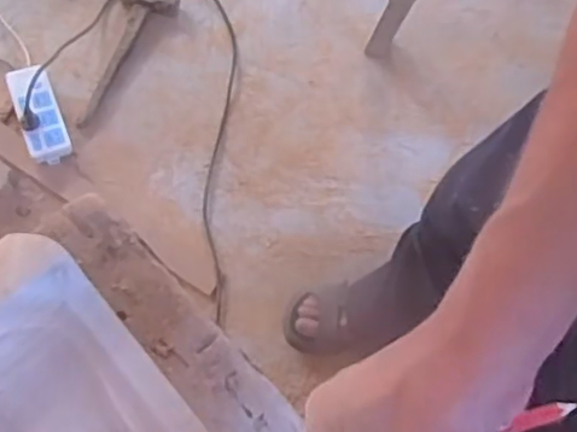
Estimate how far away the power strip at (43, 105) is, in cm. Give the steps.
Endpoints: (23, 67), (55, 162)
Actual size ≈ 18.9 cm
Size in pixels = √((55 − 23)² + (162 − 67)²) = 100 px
Focal length ≈ 670 px
Depth = focal length × actual size ÷ size in pixels = 670 × 18.9 ÷ 100 = 126.6 cm
